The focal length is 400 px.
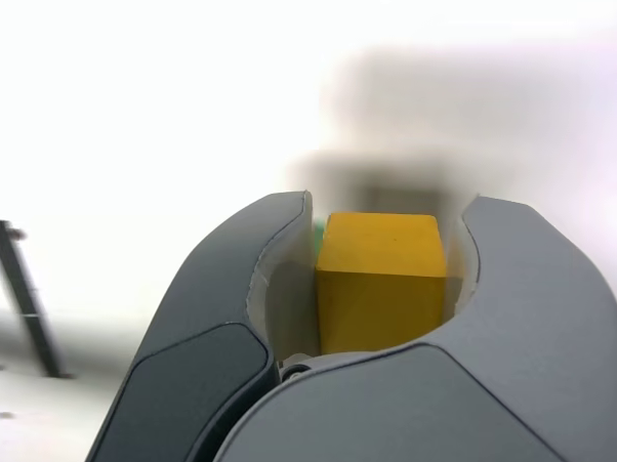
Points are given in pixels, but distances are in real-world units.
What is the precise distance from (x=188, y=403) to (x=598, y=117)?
8.66 inches

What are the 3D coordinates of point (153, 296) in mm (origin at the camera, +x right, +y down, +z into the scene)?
(-108, 46, 278)

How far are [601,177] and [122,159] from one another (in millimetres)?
261

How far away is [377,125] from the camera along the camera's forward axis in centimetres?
20.5

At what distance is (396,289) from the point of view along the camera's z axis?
0.118 m

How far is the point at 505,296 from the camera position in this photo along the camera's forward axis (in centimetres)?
6.9

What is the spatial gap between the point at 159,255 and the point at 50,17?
140 mm

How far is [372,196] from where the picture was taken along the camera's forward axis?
0.734 ft

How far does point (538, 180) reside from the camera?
20.9 centimetres

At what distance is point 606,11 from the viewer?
170 millimetres

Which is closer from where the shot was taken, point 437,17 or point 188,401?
point 188,401

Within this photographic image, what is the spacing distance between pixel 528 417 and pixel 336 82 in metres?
0.176

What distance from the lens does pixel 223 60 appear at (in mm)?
198

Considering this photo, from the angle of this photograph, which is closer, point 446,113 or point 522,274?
point 522,274

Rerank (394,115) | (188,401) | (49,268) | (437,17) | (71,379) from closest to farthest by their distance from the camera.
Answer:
(188,401) < (437,17) < (394,115) < (49,268) < (71,379)

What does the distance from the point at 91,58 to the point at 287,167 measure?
0.377 ft

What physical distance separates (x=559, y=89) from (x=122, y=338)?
0.320 metres

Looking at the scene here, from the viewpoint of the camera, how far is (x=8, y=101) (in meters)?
0.222

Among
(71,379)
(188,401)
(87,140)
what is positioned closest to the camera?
(188,401)

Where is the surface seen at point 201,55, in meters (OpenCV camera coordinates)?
(-0.053, -0.087, 0.198)

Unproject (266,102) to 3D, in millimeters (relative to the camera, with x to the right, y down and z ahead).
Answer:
(-21, -66, 206)

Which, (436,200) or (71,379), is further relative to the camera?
(71,379)

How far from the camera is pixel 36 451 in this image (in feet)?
1.289
